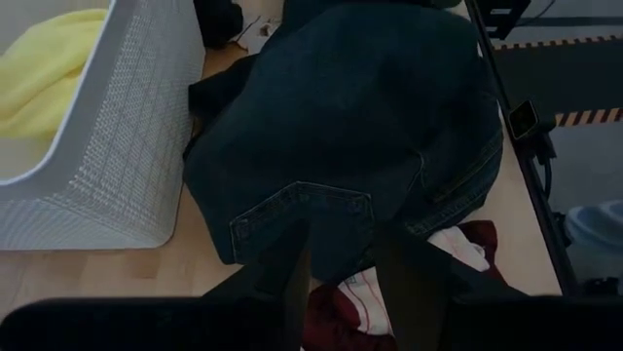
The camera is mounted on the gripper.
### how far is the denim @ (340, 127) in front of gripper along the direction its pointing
6.4 in

